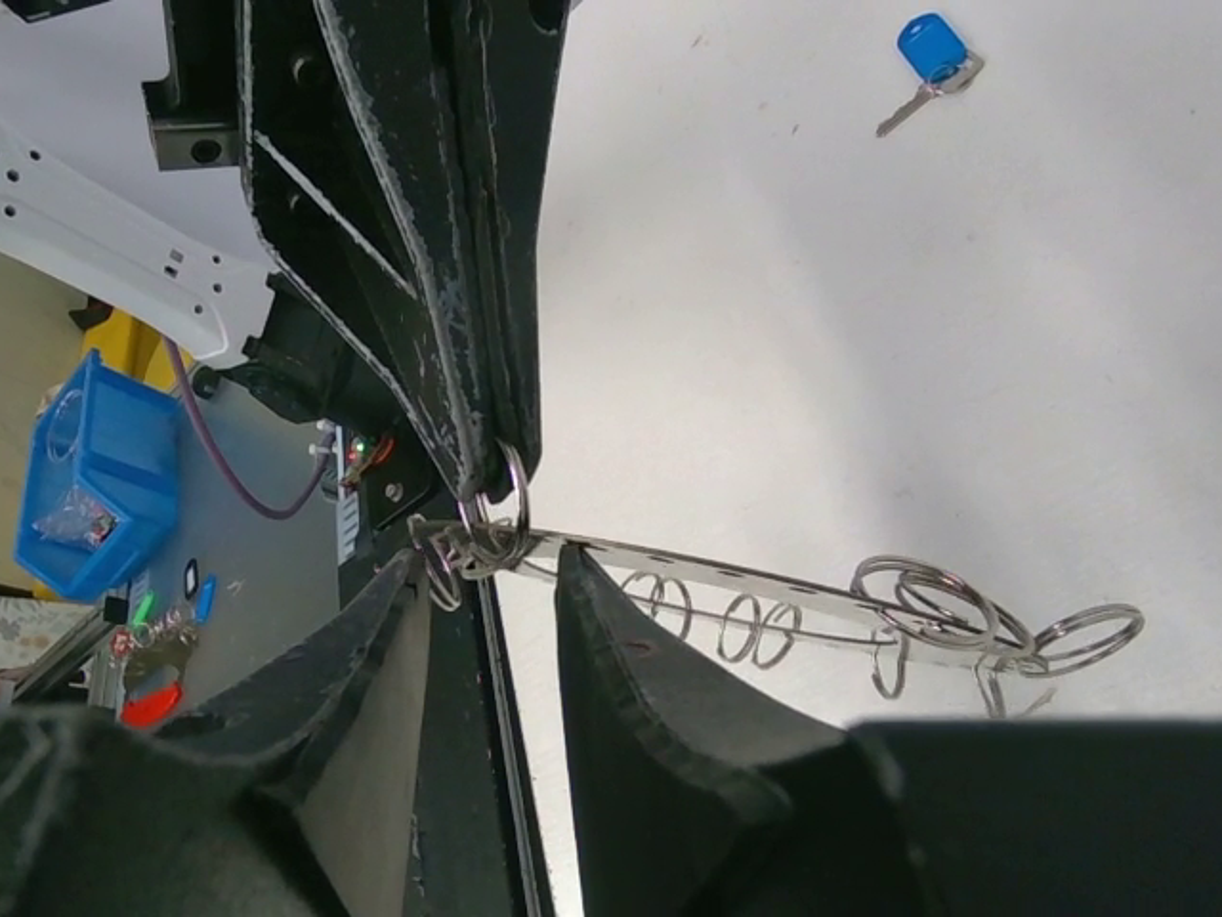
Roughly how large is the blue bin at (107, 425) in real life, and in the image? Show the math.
Physical size ≈ 25.5 cm
Edges: (85, 599), (121, 375)
Size in pixels = √((121 - 85)² + (599 - 375)²) = 227 px
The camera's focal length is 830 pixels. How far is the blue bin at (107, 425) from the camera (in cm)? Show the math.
Depth = focal length × physical size / size in pixels = 830 × 25.5 / 227 = 93.2 cm
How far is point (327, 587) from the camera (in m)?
0.635
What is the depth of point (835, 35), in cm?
46.1
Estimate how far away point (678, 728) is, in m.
0.071
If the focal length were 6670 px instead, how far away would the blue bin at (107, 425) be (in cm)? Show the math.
Depth = focal length × physical size / size in pixels = 6670 × 25.5 / 227 = 749.3 cm
